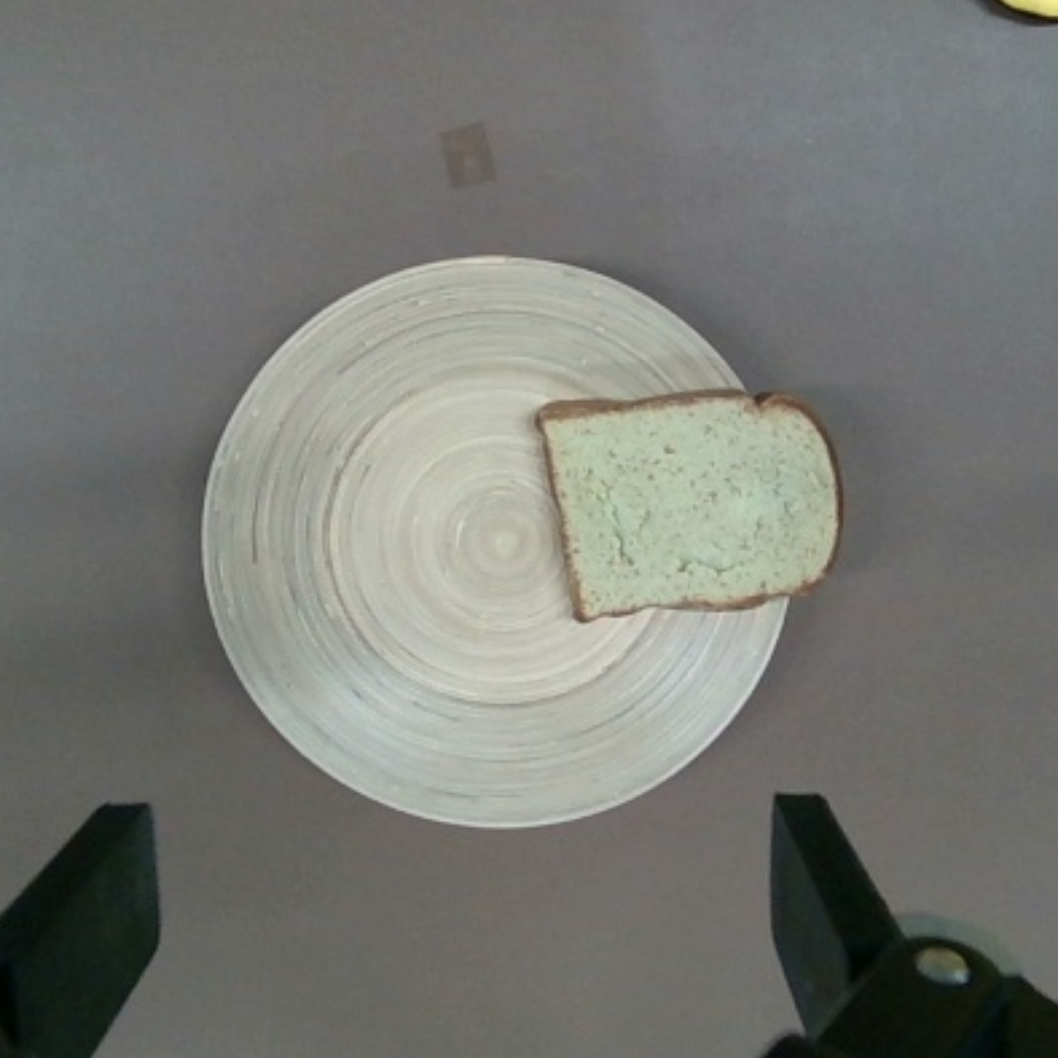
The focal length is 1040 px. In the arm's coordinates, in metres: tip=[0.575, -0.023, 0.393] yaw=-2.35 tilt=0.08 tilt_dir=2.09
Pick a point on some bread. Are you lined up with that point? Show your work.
Bread: pixel (694, 500)
Where the gripper would land: (532, 419)
Offset right in the picture ≈ 0.080 m
Offset up in the picture ≈ -0.036 m
Picture right, in the arm's axes = (cos(yaw), sin(yaw)) = (cos(-2.35), sin(-2.35)) = (-0.703, -0.711)
Picture up, in the arm's axes = (-sin(yaw), cos(yaw)) = (0.711, -0.703)
Move = offset right * picture right + offset up * picture up = 0.080 * (-0.703, -0.711) + (-0.036) * (0.711, -0.703) = (-0.082, -0.032) m
New position = tip + move = (0.575, -0.023) + (-0.082, -0.032) = (0.493, -0.055) m
Length of the move = sqrt((-0.082)^2 + (-0.032)^2) = 0.088 m
Lined up (within 0.02 m)? 0.088 >= 0.02, so no
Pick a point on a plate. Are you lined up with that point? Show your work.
Plate: pixel (393, 549)
Where the gripper would land: (532, 419)
Offset right in the picture ≈ -0.077 m
Offset up in the picture ≈ -0.070 m
Picture right, in the arm's axes = (cos(yaw), sin(yaw)) = (cos(-2.35), sin(-2.35)) = (-0.703, -0.711)
Picture up, in the arm's axes = (-sin(yaw), cos(yaw)) = (0.711, -0.703)
Move = offset right * picture right + offset up * picture up = -0.077 * (-0.703, -0.711) + (-0.070) * (0.711, -0.703) = (0.004, 0.104) m
New position = tip + move = (0.575, -0.023) + (0.004, 0.104) = (0.579, 0.081) m
Length of the move = sqrt(0.004^2 + 0.104^2) = 0.104 m
Lined up (within 0.02 m)? 0.104 >= 0.02, so no
